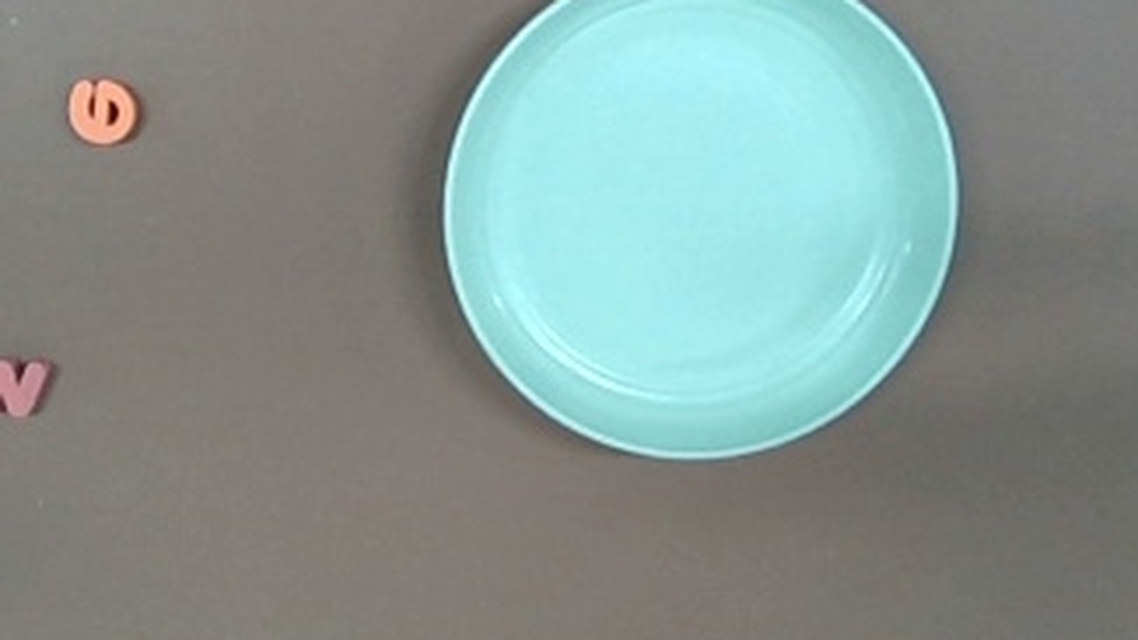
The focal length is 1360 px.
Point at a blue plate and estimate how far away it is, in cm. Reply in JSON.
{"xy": [702, 166], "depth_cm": 53.8}
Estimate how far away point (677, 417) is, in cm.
54.9
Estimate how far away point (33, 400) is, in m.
0.556
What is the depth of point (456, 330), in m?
0.556
